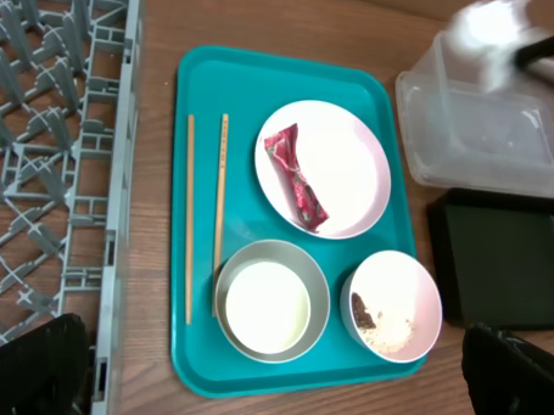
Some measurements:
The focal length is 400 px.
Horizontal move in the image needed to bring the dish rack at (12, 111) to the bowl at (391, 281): right.
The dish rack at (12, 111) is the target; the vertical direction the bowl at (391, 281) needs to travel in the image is up.
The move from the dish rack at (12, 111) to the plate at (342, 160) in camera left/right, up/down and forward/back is 36 centimeters to the right, 4 centimeters down and 12 centimeters forward.
